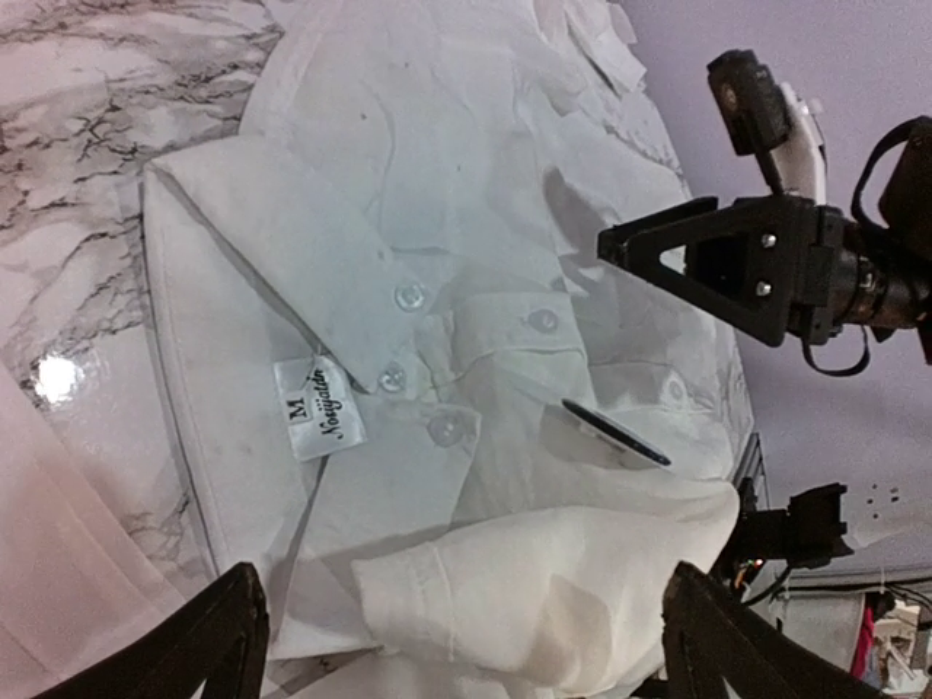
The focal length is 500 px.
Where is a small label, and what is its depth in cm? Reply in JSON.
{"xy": [315, 396], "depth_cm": 15.8}
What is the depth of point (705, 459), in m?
0.271
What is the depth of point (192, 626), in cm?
6.5
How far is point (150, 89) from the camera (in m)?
0.136
